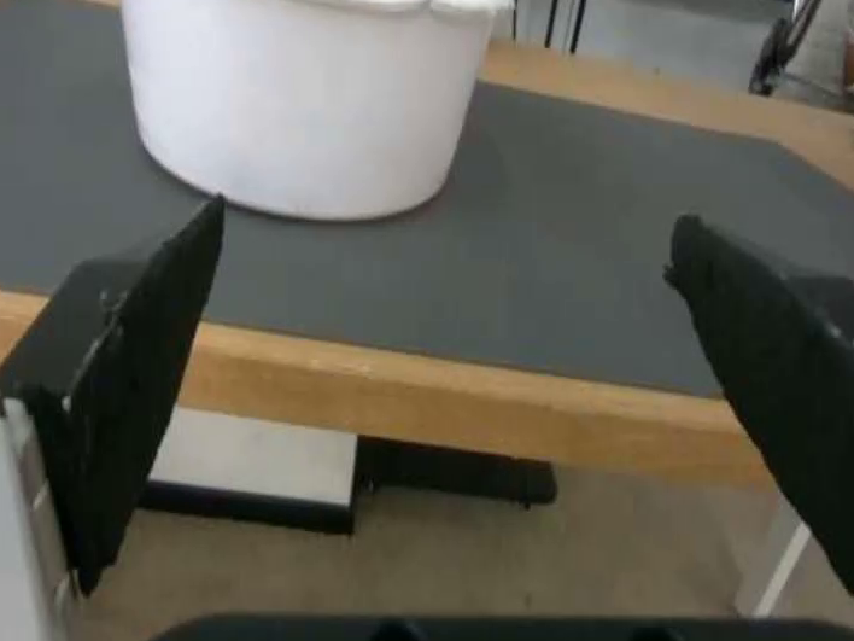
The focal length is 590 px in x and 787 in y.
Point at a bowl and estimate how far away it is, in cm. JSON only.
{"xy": [299, 81], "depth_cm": 27.5}
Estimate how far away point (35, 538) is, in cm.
6.6
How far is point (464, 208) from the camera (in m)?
0.37
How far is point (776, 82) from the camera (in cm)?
214.6
